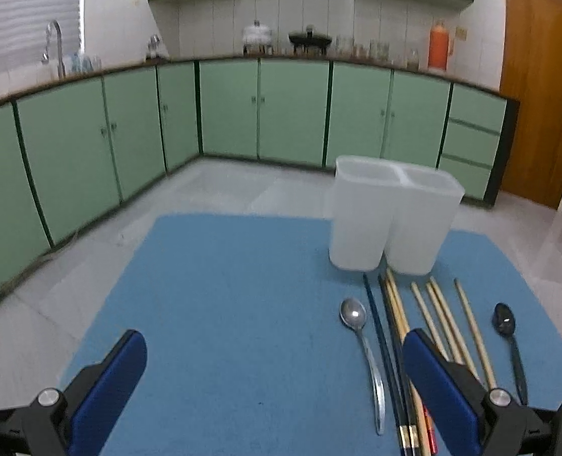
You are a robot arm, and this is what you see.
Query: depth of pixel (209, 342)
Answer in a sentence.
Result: From the viewpoint of this photo, pixel (209, 342) is 0.28 metres away.
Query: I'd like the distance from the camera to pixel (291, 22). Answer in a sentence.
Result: The distance from the camera to pixel (291, 22) is 2.05 metres.
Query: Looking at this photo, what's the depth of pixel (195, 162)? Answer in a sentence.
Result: The camera depth at pixel (195, 162) is 2.22 metres.
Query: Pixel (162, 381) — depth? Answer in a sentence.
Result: From the viewpoint of this photo, pixel (162, 381) is 0.23 metres away.
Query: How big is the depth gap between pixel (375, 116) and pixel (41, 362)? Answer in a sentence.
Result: Relative to pixel (41, 362), pixel (375, 116) is further back by 1.05 metres.
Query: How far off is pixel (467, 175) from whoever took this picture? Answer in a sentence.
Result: Pixel (467, 175) sits 1.70 metres from the camera.
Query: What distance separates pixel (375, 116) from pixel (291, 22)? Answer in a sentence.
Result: Taking depth into account, pixel (375, 116) and pixel (291, 22) are 1.10 metres apart.
